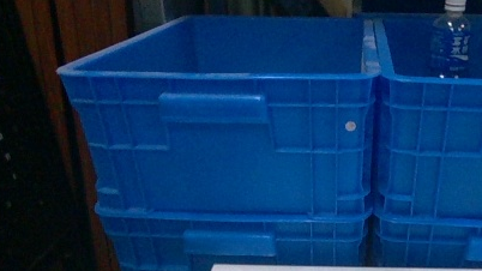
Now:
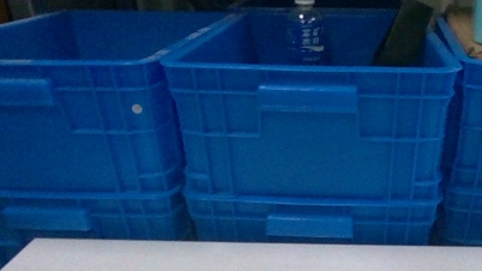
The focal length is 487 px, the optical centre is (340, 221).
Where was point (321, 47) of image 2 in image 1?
[467, 56]
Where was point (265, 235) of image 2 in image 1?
[463, 260]
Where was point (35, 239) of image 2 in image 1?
[215, 264]
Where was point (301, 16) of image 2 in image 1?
[450, 23]
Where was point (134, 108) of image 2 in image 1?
[348, 126]
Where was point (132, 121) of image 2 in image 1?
[343, 140]
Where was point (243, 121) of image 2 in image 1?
[465, 140]
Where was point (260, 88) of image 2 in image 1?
out of view
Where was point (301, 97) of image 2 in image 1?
out of view
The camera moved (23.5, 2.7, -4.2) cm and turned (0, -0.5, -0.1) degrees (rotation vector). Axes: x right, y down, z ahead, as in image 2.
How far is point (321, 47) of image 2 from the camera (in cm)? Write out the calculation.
In image 1: (467, 56)
Lens distortion: small
With the camera's turn undone = (467, 56) rotated by (0, 0.5, 0.1) degrees = (472, 56)
Disparity in x = 472 - 321 = 151 px
Pixels from centre = 472 - 340 = 132 px
Depth = (focal length * move right - pixels from centre * move ahead) / disparity = (487 * 23.5 - 132 * (-4.2)) / 151 = (11444.5 - (-554.4)) / 151 = 11998.9 / 151 = 79.5 cm
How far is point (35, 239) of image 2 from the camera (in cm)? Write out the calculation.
In image 1: (215, 264)
Lens distortion: small
With the camera's turn undone = (215, 264) rotated by (0, 0.5, 0.1) degrees = (219, 264)
Disparity in x = 219 - 35 = 184 px
Pixels from centre = 219 - 340 = -121 px
Depth = (focal length * move right - pixels from centre * move ahead) / disparity = (487 * 23.5 - (-121) * (-4.2)) / 184 = (11444.5 - 508.2) / 184 = 10936.3 / 184 = 59.4 cm
